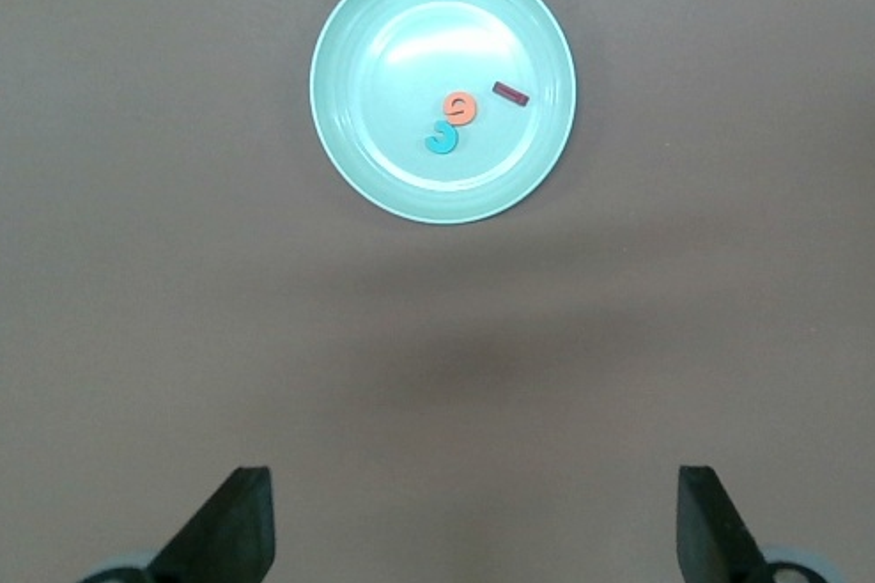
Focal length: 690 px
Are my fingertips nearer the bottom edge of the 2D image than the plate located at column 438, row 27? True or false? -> True
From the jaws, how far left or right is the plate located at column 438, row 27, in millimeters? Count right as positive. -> -53
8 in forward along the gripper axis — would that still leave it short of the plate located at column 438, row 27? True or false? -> True
